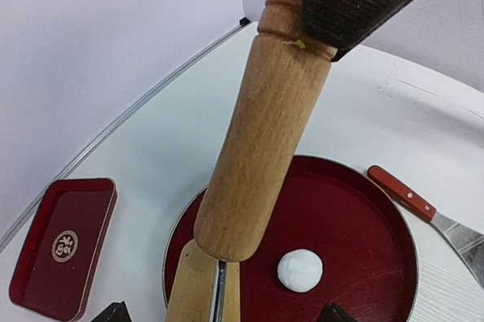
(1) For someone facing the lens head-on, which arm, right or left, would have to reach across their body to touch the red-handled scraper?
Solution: Right.
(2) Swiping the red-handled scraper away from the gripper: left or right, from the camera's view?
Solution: Right.
